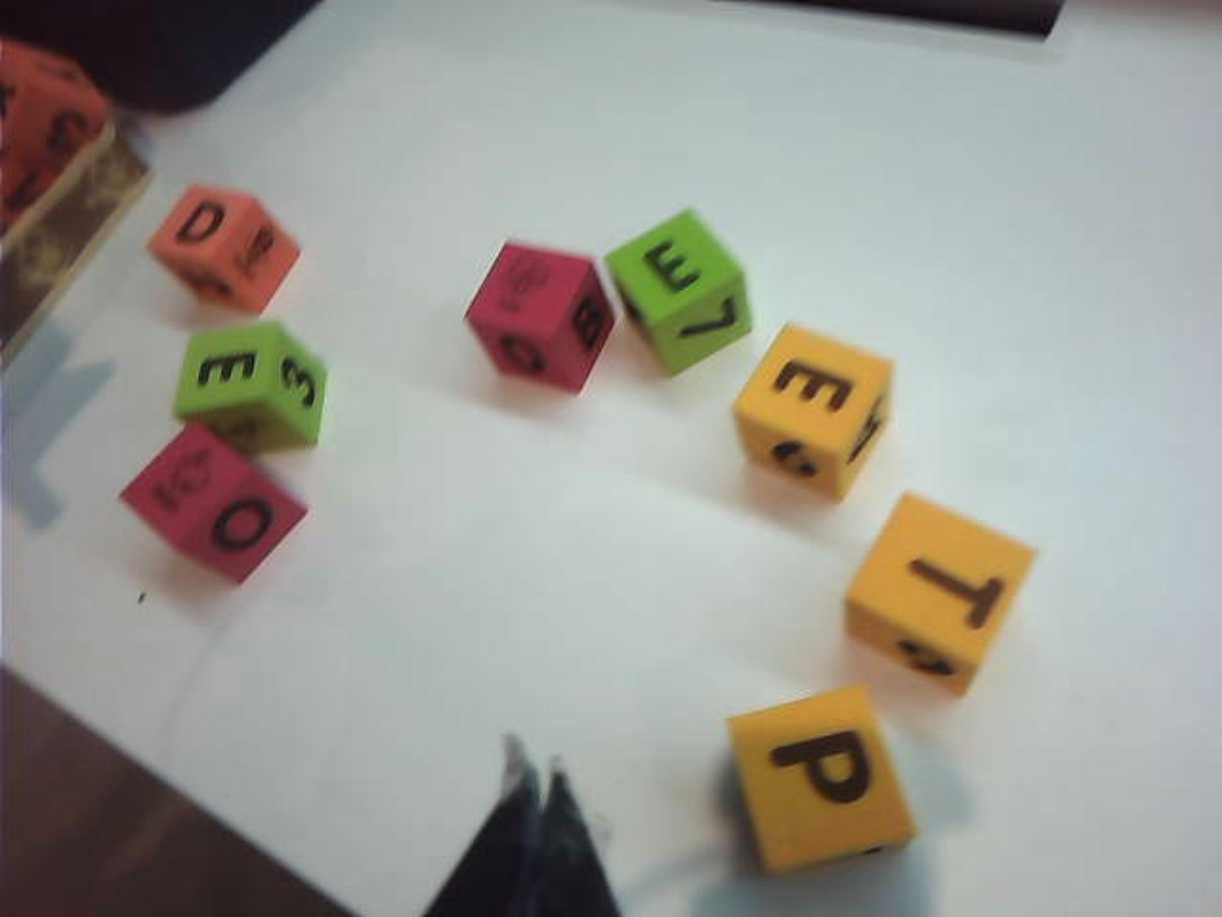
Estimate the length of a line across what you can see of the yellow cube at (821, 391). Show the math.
Real size ≈ 6.4 cm
Edge pixels: (779, 473), (847, 344)
Size in the image = sqrt((847 - 779)^2 + (473 - 344)^2) = 146 px
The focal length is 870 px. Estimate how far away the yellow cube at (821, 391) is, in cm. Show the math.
Depth = focal length * real size / size in the image = 870 * 6.4 / 146 = 38.1 cm
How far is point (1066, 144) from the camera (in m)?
0.46
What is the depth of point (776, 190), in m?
0.49
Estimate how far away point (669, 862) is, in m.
0.34
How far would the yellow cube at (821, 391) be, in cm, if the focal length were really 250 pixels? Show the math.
Depth = focal length * real size / size in the image = 250 * 6.4 / 146 = 11.0 cm
